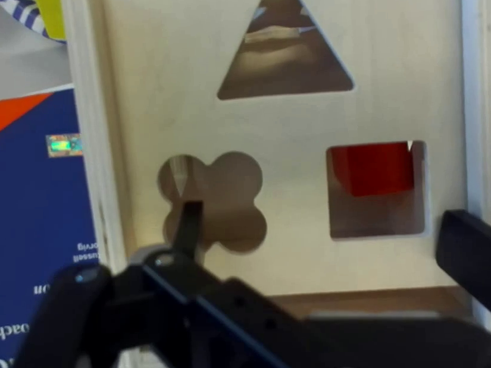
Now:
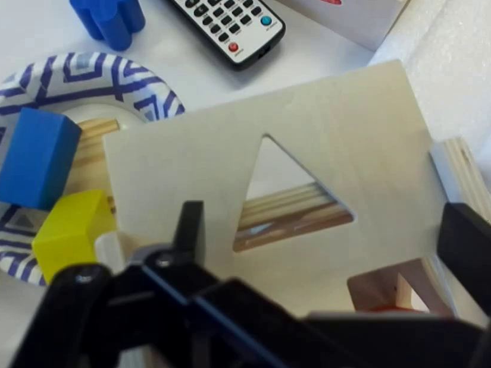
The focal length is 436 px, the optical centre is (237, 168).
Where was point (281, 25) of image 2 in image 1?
out of view
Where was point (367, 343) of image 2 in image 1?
on the gripper
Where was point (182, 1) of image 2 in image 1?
out of view
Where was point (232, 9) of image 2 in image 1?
out of view
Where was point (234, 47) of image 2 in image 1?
out of view
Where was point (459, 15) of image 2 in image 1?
out of view
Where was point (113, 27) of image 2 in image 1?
out of view
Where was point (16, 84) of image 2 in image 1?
out of view
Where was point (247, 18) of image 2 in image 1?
out of view
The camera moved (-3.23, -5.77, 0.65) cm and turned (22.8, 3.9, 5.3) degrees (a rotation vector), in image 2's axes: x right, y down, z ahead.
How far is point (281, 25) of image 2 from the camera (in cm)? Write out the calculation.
Match in image 1: out of view, so can't triangulate
Estimated depth ≈ 30.8 cm
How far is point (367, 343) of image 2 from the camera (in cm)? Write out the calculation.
Match in image 1: it moves with the camera, so can't triangulate
Estimated depth ≈ 8.9 cm
